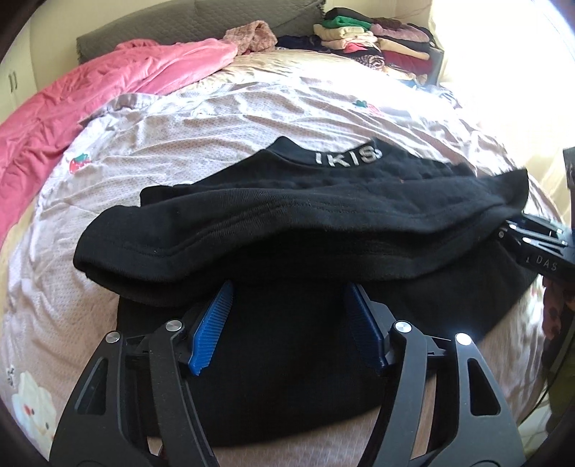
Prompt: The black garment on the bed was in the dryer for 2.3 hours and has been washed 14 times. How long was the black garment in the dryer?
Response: 2.3 hours

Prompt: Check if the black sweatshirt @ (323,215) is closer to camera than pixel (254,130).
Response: yes

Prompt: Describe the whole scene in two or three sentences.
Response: A black long-sleeved garment is laid out on a bed with a light patterned sheet, its sleeves folded across the body. A pink cloth and a stack of folded clothes are further back on the bed. Black gripper jaws with blue tips reach in from the bottom, and a hand with another black device is at the right edge.

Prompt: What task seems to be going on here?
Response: A black long-sleeved garment is being folded on a bed.

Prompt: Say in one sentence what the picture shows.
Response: The picture shows a black garment partly folded on a bed, with blue-tipped gripper jaws in front of it and a pile of folded clothes behind.

